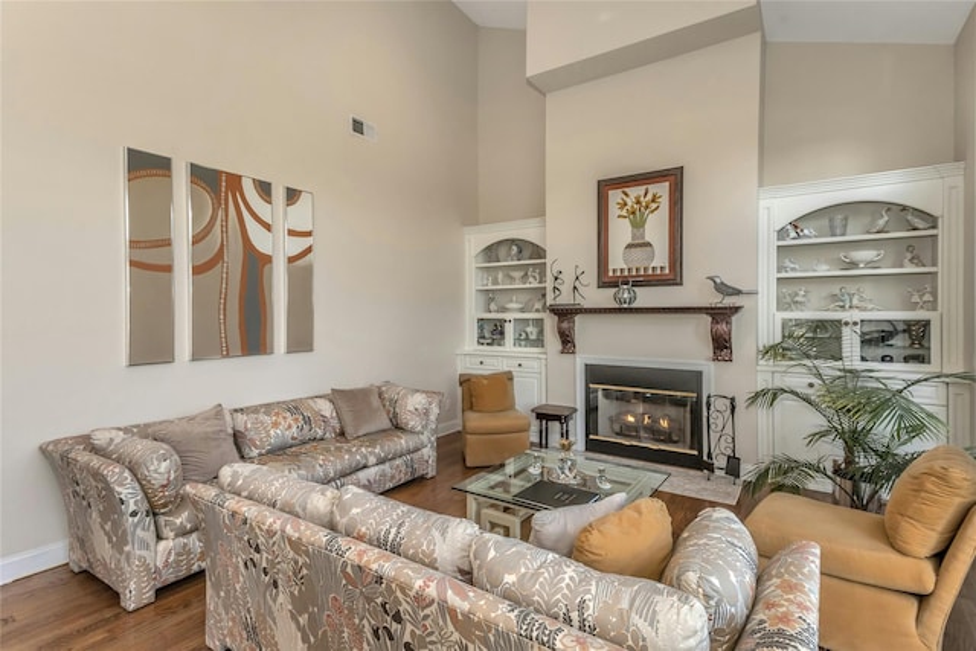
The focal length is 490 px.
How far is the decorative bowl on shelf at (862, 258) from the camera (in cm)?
389.8
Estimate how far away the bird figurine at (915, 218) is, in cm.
371.5
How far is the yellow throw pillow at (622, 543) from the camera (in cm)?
135.9
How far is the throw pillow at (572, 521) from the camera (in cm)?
150.7
